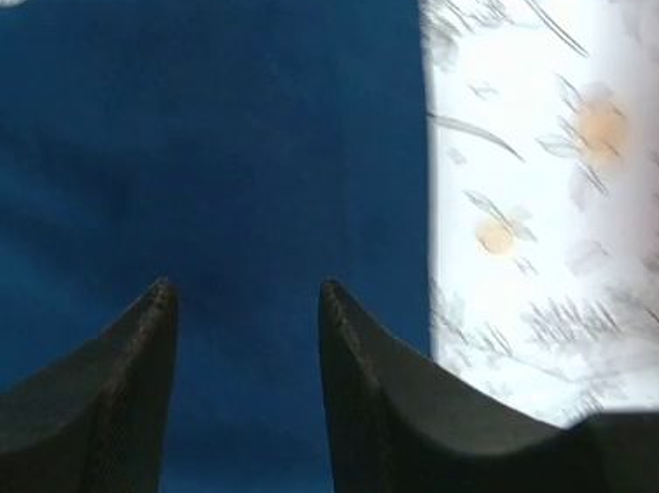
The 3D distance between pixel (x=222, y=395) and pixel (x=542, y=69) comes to 13.0 centimetres.
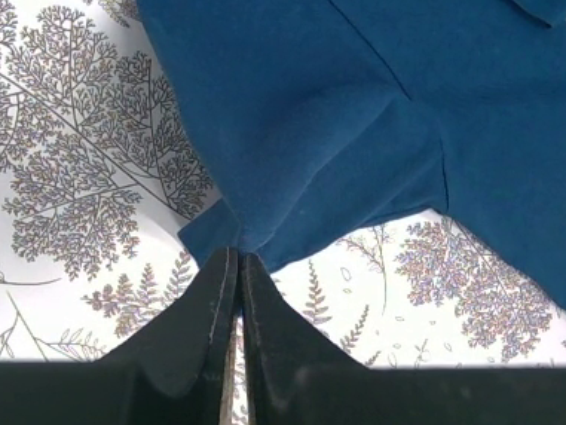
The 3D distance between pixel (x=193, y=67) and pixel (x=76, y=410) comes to 23.3 centimetres.
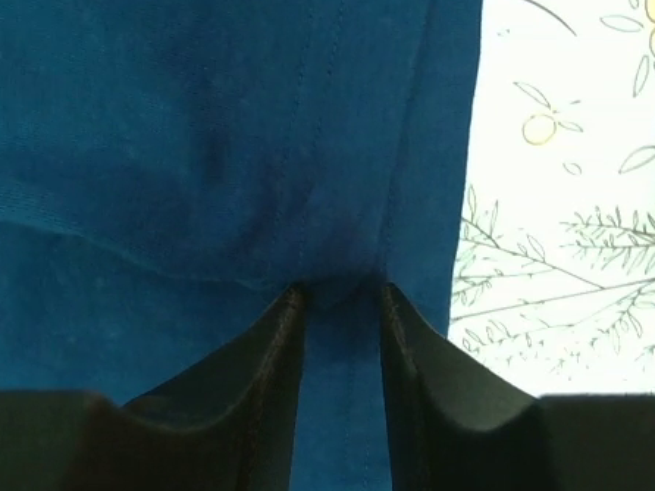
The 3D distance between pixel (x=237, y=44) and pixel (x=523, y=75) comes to 6.8 centimetres.
